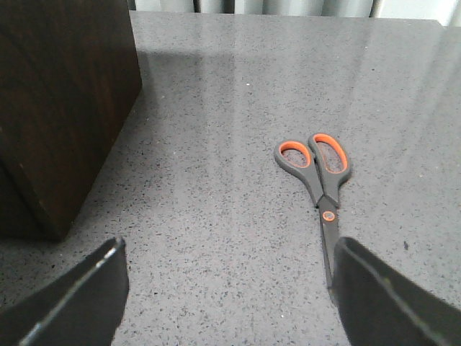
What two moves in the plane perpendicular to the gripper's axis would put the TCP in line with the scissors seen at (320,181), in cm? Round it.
9 cm to the right / 7 cm down
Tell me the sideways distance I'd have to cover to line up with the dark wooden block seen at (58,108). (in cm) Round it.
14 cm to the left
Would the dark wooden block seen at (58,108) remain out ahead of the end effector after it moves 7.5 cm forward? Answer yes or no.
yes
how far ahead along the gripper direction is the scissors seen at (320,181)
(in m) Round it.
about 0.23 m
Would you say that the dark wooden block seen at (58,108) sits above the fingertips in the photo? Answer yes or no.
yes
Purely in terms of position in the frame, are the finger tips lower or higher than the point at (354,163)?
lower
